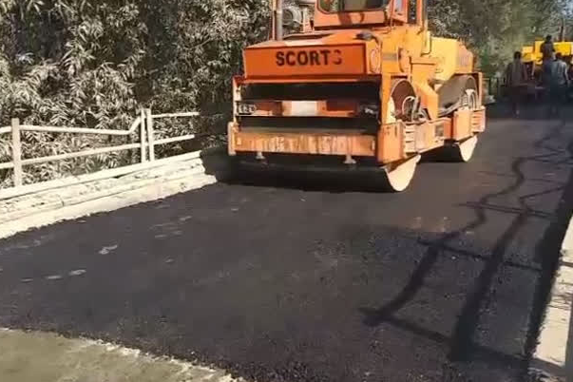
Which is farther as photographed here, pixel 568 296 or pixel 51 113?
pixel 51 113

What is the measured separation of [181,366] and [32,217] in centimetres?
379

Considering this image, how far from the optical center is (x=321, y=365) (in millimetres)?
3636

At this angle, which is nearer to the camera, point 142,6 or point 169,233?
point 169,233

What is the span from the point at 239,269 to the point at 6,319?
1.68 meters

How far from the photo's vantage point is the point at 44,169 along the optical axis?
873cm

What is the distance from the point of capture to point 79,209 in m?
7.40

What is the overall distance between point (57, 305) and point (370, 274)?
7.15 ft

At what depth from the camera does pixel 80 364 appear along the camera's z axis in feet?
12.4

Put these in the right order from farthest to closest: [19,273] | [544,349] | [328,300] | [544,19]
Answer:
1. [544,19]
2. [19,273]
3. [328,300]
4. [544,349]

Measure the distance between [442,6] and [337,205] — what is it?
11.3 m

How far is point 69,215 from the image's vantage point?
23.8 feet

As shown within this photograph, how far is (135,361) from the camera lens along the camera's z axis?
3808mm

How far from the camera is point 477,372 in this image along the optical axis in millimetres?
3483

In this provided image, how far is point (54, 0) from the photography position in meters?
8.73

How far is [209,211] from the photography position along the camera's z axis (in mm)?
7499

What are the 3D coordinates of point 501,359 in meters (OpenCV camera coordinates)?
(1.12, 0.88, 3.61)

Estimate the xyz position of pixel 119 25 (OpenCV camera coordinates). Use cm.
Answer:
(-227, -225, 937)

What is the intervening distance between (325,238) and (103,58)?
201 inches

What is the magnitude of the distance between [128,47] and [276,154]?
2.99m

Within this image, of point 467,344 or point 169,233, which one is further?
point 169,233

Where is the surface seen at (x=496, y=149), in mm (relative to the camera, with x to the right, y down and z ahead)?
(3410, -671, 11158)

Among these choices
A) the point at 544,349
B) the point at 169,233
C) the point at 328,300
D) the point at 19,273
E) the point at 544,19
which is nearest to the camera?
the point at 544,349
